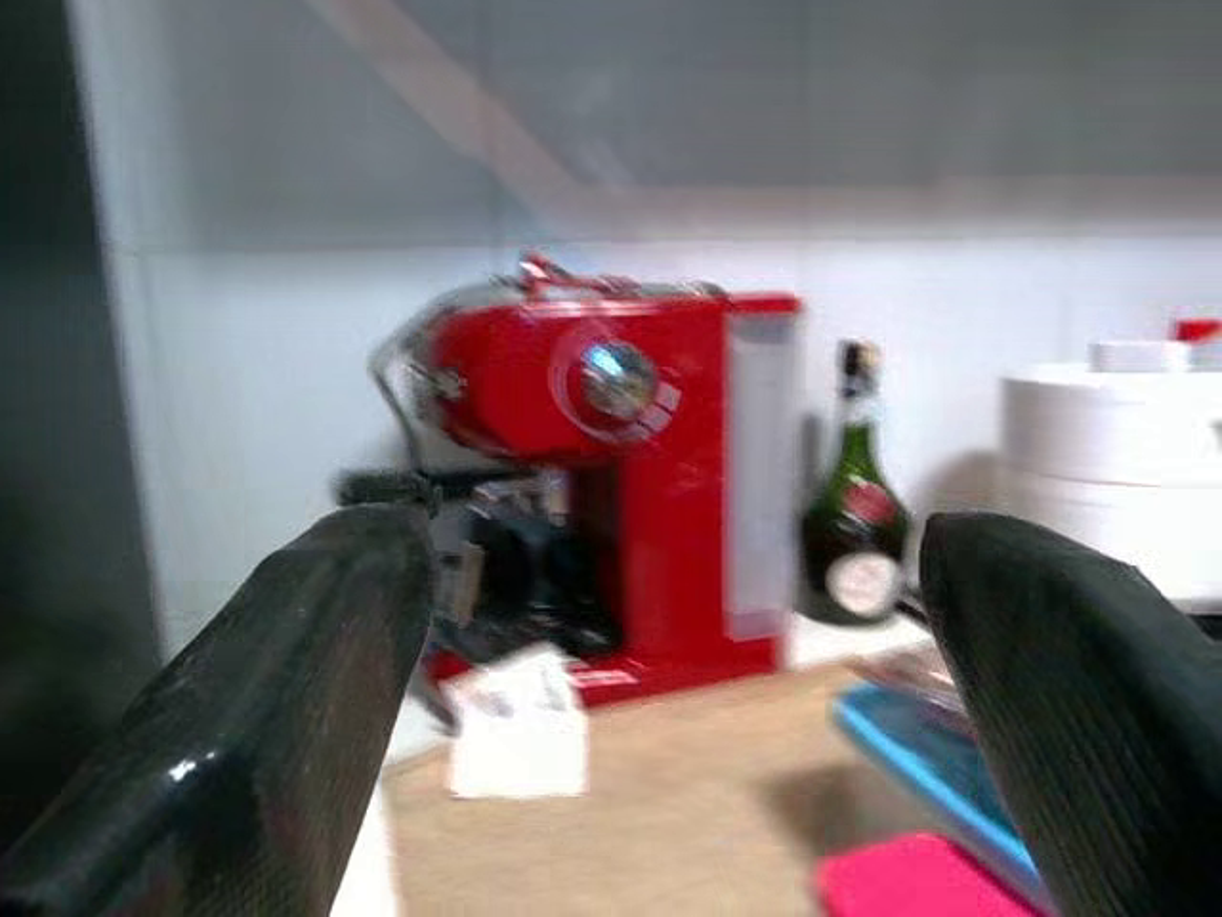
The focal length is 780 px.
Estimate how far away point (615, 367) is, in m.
0.479
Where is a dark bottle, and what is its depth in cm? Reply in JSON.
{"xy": [854, 526], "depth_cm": 64.9}
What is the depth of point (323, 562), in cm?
7.6
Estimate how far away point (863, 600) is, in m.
0.652
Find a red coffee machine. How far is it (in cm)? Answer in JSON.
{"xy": [646, 392], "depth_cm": 48.7}
